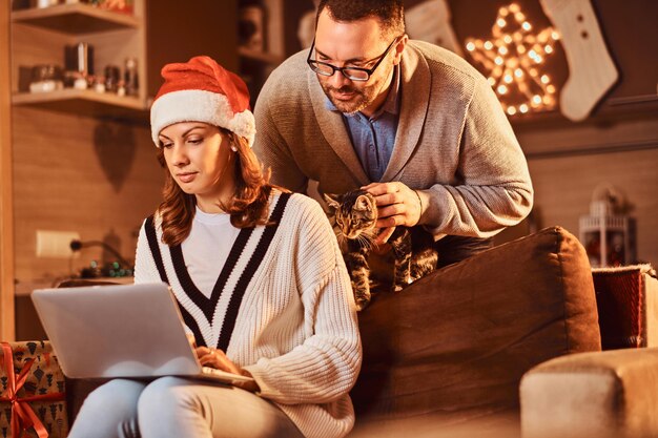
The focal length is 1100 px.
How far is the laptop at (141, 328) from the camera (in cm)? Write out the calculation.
Endpoints: (31, 293), (252, 381)
Actual span ≈ 37.0 cm
Span in the image = √((252 − 31)² + (381 − 293)²) = 238 px
Depth = focal length × actual span ÷ span in the image = 1100 × 37.0 ÷ 238 = 171.0 cm
